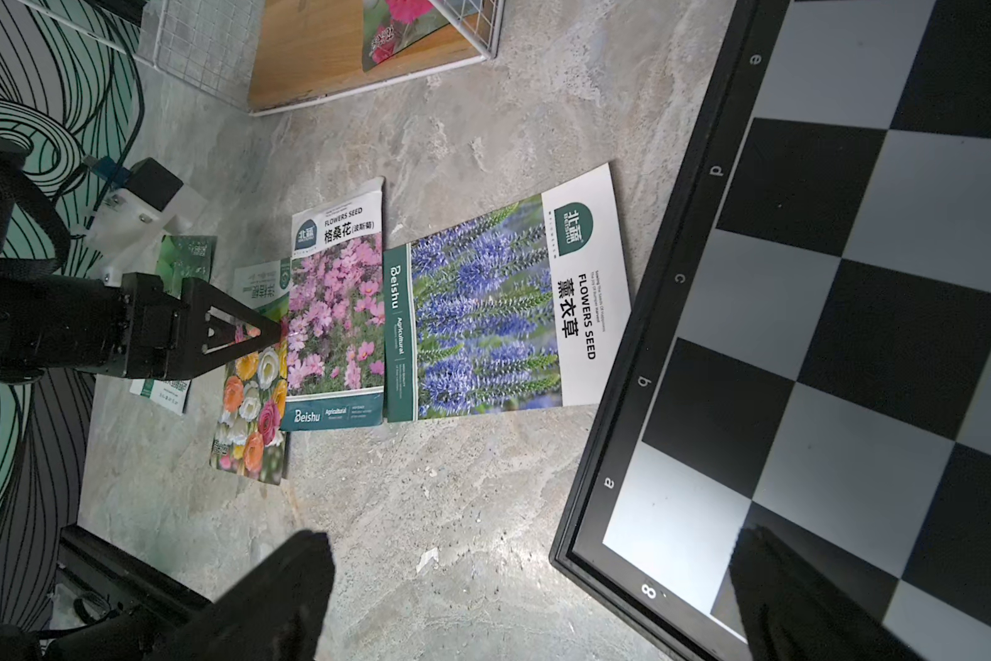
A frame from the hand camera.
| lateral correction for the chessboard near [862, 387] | Right 10.4 cm. |
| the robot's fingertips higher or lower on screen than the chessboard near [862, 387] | Lower. |
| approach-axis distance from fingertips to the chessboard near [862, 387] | 4.5 cm. |
